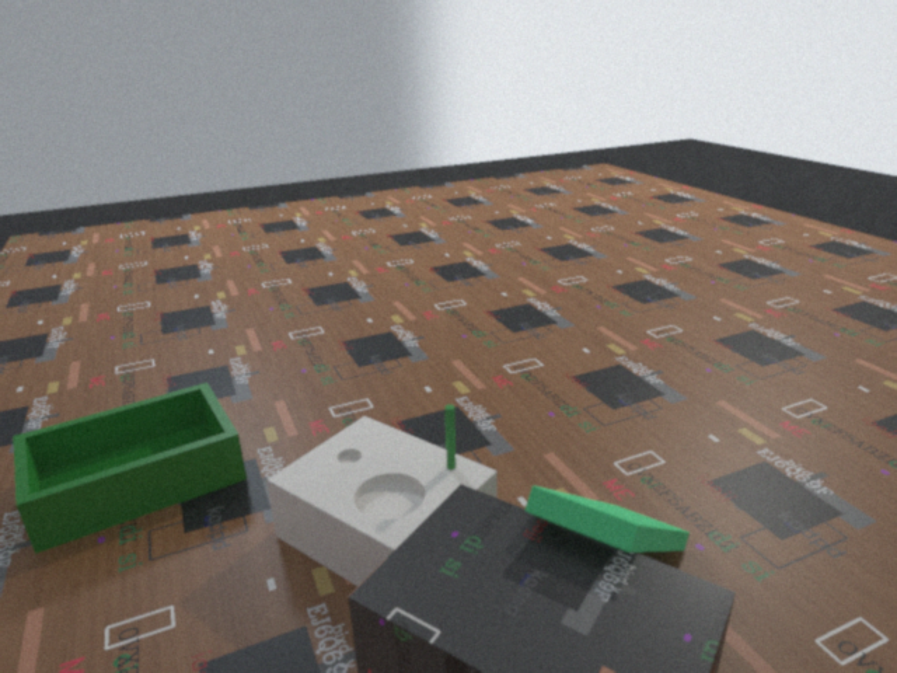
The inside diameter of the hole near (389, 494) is 0.040 m.
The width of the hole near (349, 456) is 0.015 m.
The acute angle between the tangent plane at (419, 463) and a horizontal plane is 0 deg.
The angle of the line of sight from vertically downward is 65 deg.
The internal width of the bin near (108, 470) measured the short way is 0.072 m.
